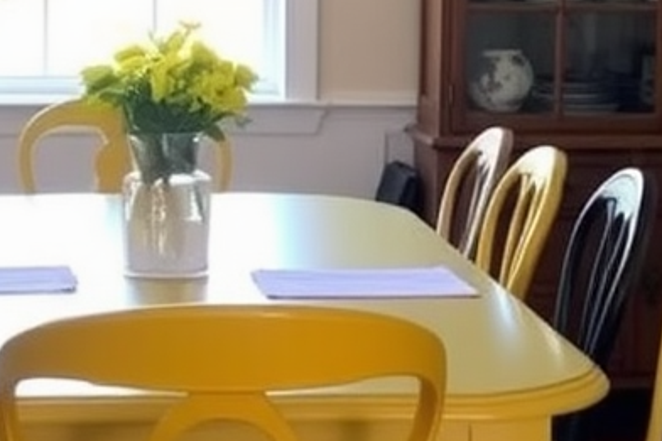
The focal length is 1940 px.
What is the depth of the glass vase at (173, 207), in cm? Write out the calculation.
Endpoints: (168, 133), (168, 282)
Actual size ~ 22.7 cm
Apparent size = 282 - 133 = 149 px
Depth = focal length * actual size / apparent size = 1940 * 22.7 / 149 = 295.6 cm
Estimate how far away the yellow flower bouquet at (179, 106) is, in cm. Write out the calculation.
Endpoints: (136, 162), (254, 71)
Actual size ~ 21.8 cm
Apparent size = sqrt((254 - 136)**2 + (162 - 71)**2) = 149 px
Depth = focal length * actual size / apparent size = 1940 * 21.8 / 149 = 283.8 cm
